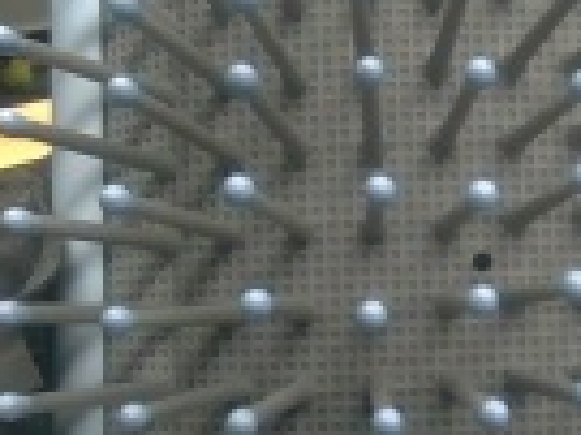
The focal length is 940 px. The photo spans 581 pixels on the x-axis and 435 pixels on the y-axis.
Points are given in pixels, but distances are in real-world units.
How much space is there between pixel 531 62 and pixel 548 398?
0.032 metres

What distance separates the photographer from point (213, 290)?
88mm

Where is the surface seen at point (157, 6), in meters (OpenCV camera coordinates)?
(-0.012, -0.019, 0.091)

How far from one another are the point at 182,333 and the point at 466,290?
0.088ft

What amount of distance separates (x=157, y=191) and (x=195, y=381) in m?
0.018

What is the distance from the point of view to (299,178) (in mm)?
88

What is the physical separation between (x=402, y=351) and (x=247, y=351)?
0.014m

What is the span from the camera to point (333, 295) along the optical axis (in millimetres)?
88

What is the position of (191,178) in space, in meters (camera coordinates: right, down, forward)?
(-0.009, -0.003, 0.089)

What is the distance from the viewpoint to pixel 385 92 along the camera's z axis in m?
0.089

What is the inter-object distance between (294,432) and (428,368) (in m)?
0.014

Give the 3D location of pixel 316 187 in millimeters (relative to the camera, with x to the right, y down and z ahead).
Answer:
(3, -3, 88)

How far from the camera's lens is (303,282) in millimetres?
88

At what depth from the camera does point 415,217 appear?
88mm

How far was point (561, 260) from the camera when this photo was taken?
87 mm

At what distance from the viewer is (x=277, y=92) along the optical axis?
8.9 cm

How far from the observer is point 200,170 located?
0.089 metres
